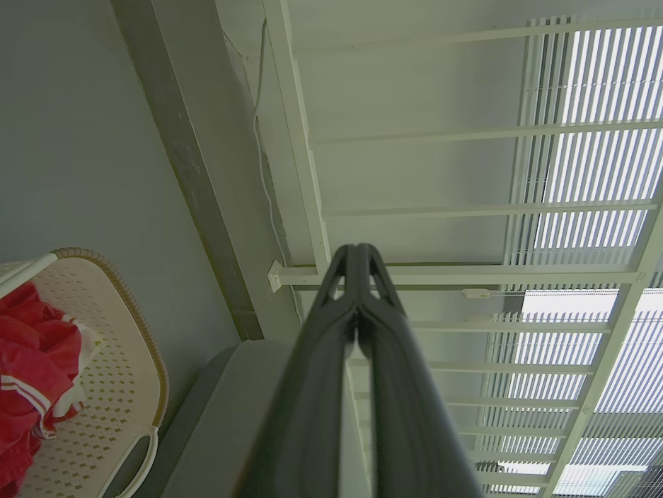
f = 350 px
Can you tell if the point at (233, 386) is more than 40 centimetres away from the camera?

Yes.

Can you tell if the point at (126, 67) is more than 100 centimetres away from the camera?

No.

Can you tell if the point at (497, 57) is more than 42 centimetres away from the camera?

Yes.

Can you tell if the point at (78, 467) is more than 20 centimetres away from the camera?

Yes.

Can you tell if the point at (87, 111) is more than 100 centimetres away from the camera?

No.

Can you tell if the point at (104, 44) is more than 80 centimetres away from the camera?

No.

